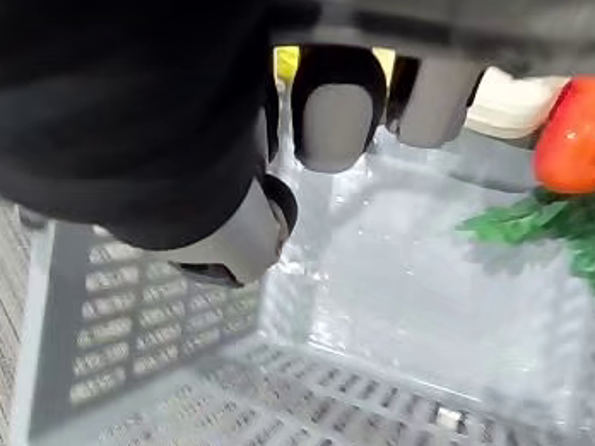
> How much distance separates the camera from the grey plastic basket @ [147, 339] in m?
~0.312 m
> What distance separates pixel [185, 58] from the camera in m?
~0.061 m
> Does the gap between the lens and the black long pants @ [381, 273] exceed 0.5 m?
I can't tell, because I don't see any black long pants.
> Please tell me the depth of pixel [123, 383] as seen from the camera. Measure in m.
~0.299 m
